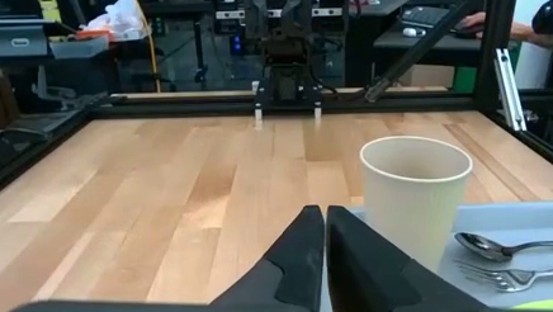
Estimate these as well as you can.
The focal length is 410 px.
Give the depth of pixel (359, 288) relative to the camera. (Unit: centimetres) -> 7 cm
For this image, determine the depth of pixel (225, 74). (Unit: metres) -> 3.38 m
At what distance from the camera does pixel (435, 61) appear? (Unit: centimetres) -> 106 cm
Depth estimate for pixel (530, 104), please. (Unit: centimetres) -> 76 cm
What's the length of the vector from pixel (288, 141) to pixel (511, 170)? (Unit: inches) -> 12 in
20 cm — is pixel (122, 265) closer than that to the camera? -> no
